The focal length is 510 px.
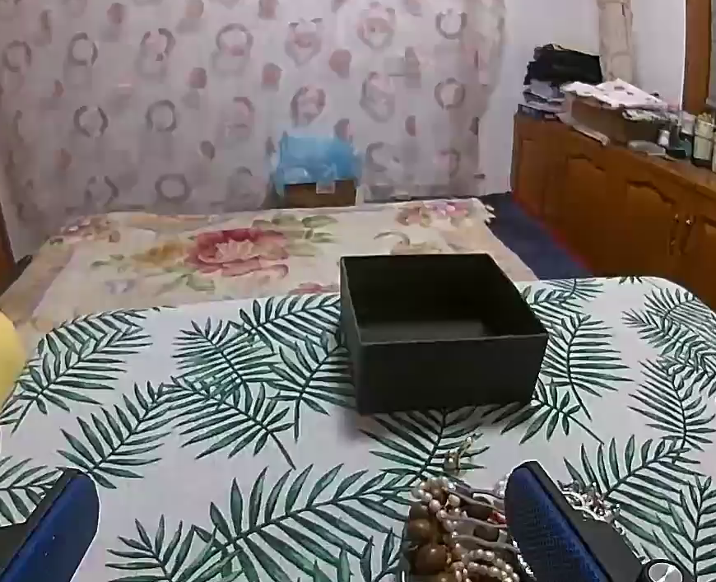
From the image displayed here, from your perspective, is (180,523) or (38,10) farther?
(38,10)

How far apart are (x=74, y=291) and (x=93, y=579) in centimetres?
94.1

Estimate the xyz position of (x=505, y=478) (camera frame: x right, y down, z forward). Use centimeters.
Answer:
(8.8, 10.7, 27.2)

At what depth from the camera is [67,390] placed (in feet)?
1.096

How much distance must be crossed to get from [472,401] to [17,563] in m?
0.304

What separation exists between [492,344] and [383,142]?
2026 millimetres

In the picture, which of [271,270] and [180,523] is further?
[271,270]

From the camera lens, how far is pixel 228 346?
392 mm

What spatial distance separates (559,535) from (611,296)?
46.2 cm

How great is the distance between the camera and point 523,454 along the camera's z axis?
0.296 m

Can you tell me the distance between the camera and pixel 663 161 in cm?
149.2

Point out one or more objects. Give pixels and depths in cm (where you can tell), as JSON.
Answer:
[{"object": "leaf-print tablecloth", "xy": [238, 557], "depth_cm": 22.6}, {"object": "cluttered wooden cabinet", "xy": [681, 212], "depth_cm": 137.8}, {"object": "open black box", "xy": [438, 328]}, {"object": "floral bedspread", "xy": [238, 246], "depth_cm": 129.9}]

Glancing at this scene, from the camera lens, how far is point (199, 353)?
38.5 centimetres

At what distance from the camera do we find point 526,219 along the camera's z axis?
1514 millimetres

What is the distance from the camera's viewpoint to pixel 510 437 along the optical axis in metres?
0.310

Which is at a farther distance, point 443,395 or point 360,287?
point 360,287

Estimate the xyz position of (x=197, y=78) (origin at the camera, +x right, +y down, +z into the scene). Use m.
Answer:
(-0.644, -0.900, 1.916)

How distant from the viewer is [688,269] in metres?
1.364
